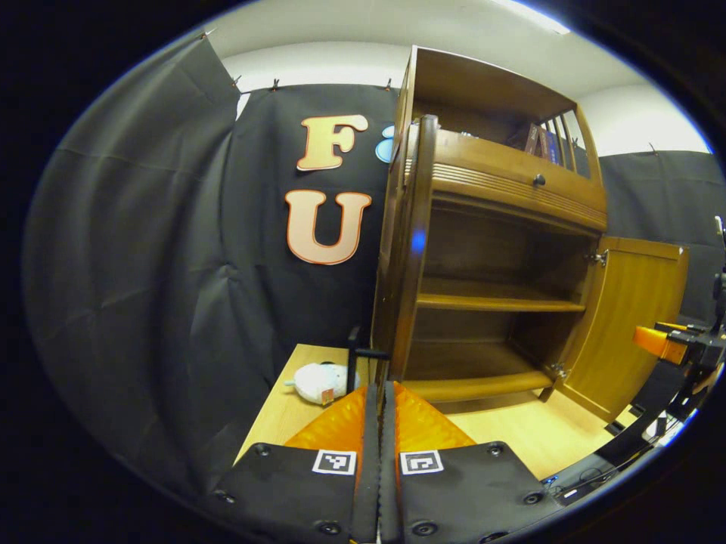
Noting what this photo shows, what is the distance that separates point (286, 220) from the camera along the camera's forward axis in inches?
36.39

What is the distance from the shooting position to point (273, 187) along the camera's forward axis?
90.4 cm

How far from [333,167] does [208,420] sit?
4.267 feet

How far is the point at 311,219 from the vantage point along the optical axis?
912mm

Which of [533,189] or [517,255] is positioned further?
[517,255]

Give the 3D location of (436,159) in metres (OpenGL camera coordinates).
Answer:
(0.139, 0.250, -0.403)

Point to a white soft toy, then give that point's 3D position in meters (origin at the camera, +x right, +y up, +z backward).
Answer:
(318, 381), at (-0.126, -0.333, -0.573)

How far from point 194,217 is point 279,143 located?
0.507 metres

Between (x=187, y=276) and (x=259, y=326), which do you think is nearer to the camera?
(x=187, y=276)

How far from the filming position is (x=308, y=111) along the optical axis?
2.793 feet

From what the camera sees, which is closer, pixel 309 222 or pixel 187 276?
pixel 187 276

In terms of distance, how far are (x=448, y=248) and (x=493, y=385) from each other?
0.538 metres

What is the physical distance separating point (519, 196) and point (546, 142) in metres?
0.483

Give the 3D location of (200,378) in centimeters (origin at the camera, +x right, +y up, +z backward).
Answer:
(-64.5, -46.6, -68.7)

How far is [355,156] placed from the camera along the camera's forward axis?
2.883 ft

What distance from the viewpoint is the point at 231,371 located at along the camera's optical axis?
836mm

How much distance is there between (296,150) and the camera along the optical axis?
2.863 feet

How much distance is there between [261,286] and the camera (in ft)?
3.189
